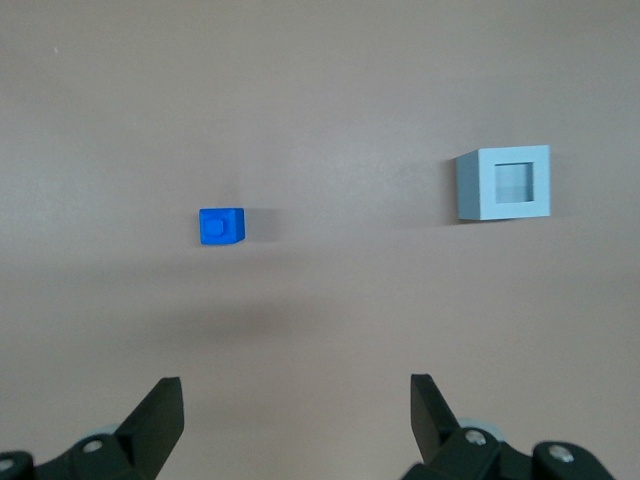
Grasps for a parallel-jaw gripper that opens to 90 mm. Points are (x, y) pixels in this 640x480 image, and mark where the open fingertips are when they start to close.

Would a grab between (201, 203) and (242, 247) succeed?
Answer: Yes

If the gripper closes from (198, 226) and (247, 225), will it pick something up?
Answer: Yes

